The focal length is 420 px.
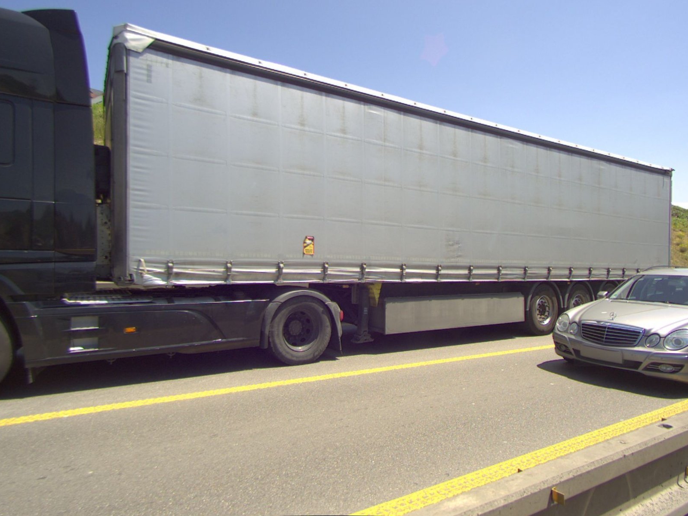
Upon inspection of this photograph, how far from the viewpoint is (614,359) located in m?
6.42

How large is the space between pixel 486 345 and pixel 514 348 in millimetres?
491

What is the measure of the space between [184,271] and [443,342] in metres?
4.63

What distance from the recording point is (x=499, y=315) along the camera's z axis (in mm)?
8382

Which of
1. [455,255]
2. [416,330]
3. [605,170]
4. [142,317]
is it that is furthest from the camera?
[605,170]

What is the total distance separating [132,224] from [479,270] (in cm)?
583

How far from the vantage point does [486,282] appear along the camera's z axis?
8909mm

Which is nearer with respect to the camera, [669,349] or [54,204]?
[54,204]

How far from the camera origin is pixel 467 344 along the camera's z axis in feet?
24.4

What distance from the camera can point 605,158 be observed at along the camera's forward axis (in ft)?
33.3

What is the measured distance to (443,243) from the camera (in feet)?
24.3

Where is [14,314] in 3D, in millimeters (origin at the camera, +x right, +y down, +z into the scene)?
(-3338, 546, 4217)

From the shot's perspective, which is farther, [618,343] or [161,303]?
[618,343]

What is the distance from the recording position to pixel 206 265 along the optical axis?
17.1 ft

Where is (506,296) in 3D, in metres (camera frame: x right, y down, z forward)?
(3.22, 0.74, 8.43)

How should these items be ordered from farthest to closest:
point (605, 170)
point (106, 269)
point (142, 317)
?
point (605, 170) → point (142, 317) → point (106, 269)

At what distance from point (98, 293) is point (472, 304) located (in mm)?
6065

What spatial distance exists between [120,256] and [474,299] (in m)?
5.99

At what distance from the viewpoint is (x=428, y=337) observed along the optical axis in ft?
26.1

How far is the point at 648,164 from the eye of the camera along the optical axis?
11439 millimetres

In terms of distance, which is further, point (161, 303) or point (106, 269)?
point (161, 303)

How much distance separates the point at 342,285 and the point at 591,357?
4509 mm

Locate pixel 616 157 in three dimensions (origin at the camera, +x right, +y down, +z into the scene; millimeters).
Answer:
(6689, -2361, 10537)
